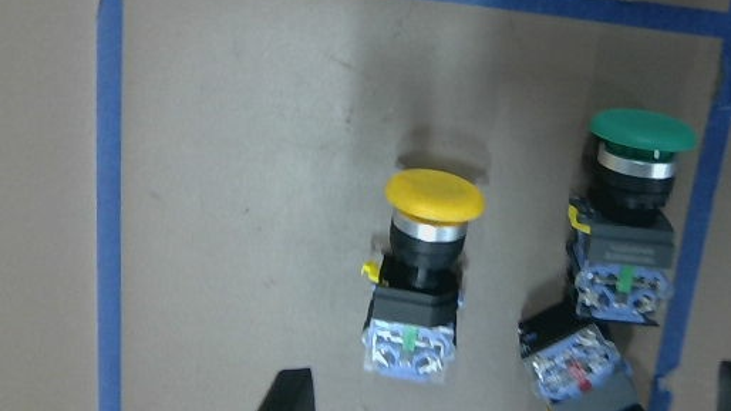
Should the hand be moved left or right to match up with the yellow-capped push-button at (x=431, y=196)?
left
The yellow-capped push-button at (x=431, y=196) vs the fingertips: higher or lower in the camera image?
higher
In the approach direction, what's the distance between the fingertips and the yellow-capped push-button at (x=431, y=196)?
8.6cm
